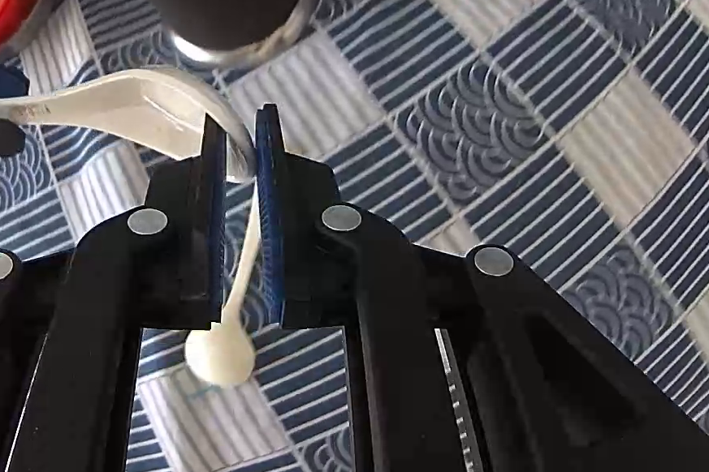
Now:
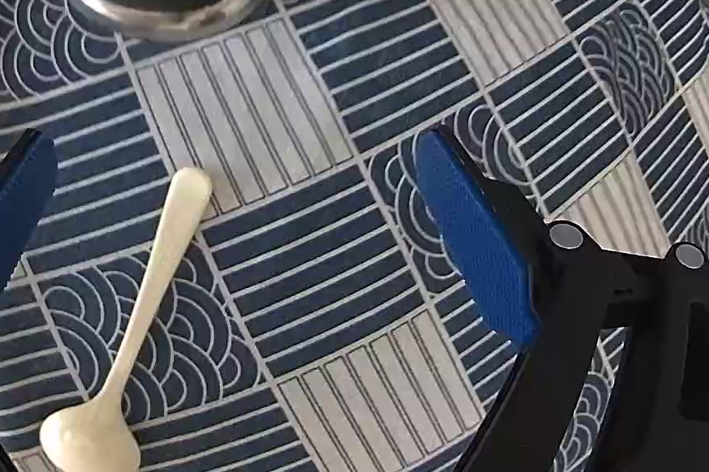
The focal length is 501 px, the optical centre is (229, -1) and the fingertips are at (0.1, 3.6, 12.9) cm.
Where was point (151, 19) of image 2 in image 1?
[234, 55]
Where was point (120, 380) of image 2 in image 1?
[238, 300]
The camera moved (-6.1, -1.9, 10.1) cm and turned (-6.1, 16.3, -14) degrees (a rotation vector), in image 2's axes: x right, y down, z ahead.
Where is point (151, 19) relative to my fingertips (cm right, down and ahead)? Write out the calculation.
Match in image 1: (234, 55)
Lens distortion: small
With the camera's turn undone = (234, 55) rotated by (6.1, -16.3, 14) degrees = (82, -16)
Disparity in x = 82 − 151 = -69 px
Pixels from centre = 82 − 229 = -147 px
Depth = (focal length × move right − pixels from centre × move ahead) / disparity = (501 × (-6.1) − (-147) × 10.1) / (-69) = (-3056.1 − (-1484.7)) / (-69) = -1571.4 / (-69) = 22.8 cm
Right of the camera = (x − centre x) × depth / focal length = (151 − 229) × 22.8 / 501 = -3.5 cm
Down from the camera = (y − centre y) × depth / focal length = (19 − (-1)) × 22.8 / 501 = 0.9 cm
From the fingertips = (right, down, depth) − fingertips = (-3.5, 0.9, 22.8) − (0.1, 3.6, 12.9) = (-3.6, -2.7, 9.9) cm
Between the fingers? no
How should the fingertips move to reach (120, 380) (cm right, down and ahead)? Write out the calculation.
Match in image 1: (238, 300)
Lens distortion: too large to triangulate
Depth ≈ 15.0 cm
Right of the camera ≈ -4.3 cm
Down from the camera ≈ 14.9 cm
From the fingertips = (right, down, depth) − fingertips = (-4.3, 14.9, 15.0) − (0.1, 3.6, 12.9) = (-4.4, 11.3, 2.1) cm
Between the fingers? no
